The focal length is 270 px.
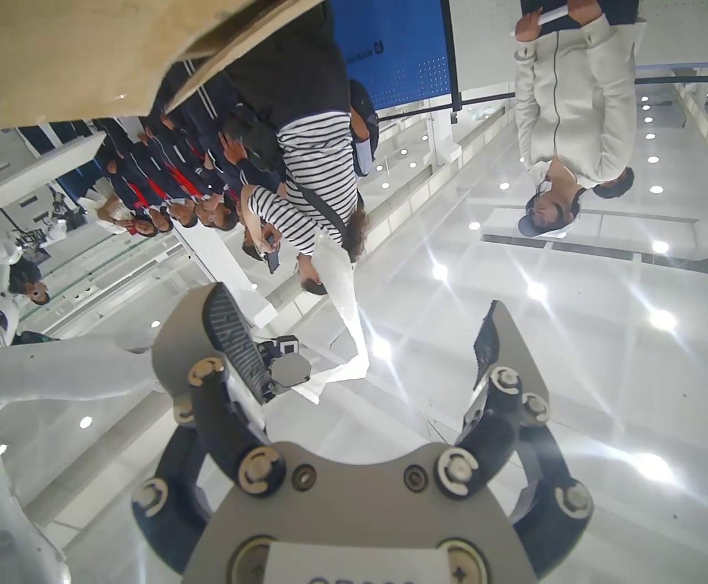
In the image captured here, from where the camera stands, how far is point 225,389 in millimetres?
74

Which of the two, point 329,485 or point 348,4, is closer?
point 329,485

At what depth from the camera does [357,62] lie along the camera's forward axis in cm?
214.0

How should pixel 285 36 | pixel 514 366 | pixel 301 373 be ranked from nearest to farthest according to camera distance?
pixel 514 366
pixel 301 373
pixel 285 36

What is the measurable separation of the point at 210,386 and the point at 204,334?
0.061 ft

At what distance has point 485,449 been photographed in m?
0.07

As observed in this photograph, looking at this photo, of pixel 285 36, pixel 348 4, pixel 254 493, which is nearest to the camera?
pixel 254 493

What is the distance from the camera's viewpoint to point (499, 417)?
7.3 centimetres

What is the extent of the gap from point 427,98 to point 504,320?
249.6 cm

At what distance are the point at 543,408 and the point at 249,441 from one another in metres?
0.09

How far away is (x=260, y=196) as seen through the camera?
74.7 centimetres

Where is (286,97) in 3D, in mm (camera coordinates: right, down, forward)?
(-192, -508, 669)

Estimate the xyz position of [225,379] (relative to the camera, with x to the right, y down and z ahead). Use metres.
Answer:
(-0.039, 0.025, 0.076)

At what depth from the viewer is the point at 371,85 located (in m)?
2.20

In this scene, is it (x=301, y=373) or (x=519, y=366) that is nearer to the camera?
(x=519, y=366)

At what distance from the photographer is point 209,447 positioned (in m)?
0.07

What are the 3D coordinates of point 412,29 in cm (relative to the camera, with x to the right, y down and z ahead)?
(36.4, -186.7, 176.5)

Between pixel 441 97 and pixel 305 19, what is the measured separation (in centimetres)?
175.5

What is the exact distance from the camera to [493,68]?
5.504 ft

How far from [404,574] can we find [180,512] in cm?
5.5

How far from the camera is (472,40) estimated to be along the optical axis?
1633 millimetres

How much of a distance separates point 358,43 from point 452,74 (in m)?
0.83

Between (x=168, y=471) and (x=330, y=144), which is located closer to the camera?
(x=168, y=471)
